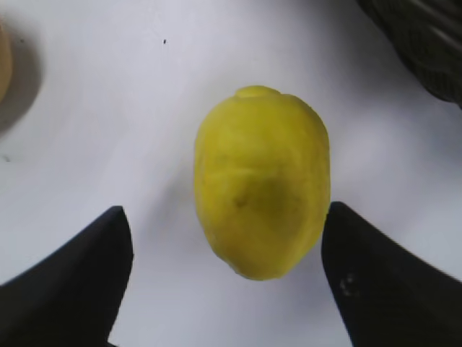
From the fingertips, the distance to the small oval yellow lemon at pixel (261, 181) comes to 2 cm.
